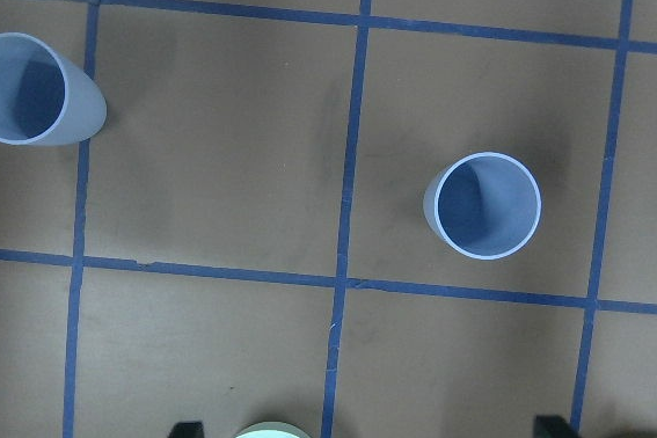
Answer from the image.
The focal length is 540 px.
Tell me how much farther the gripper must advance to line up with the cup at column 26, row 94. 12.0 in.
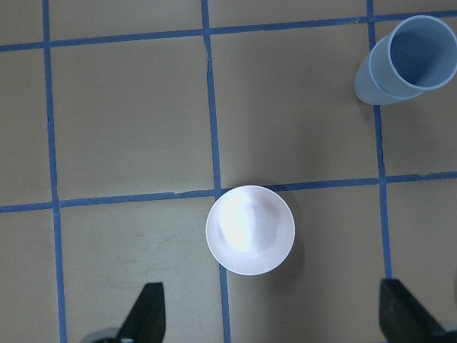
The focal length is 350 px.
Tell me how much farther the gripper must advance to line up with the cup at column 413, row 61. 11.9 in.
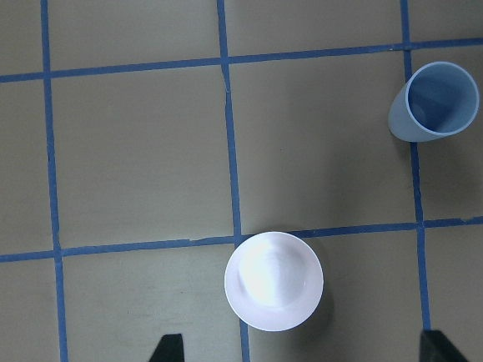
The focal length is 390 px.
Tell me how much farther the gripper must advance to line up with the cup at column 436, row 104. 13.1 in.
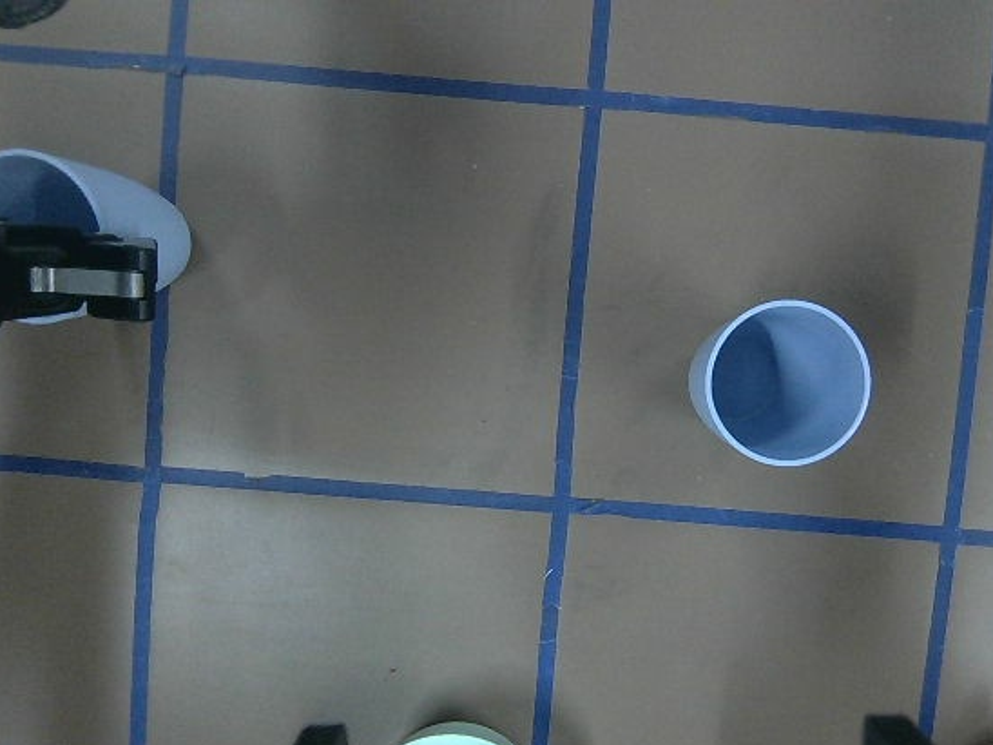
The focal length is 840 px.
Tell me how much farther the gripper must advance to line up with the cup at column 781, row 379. 13.4 in.
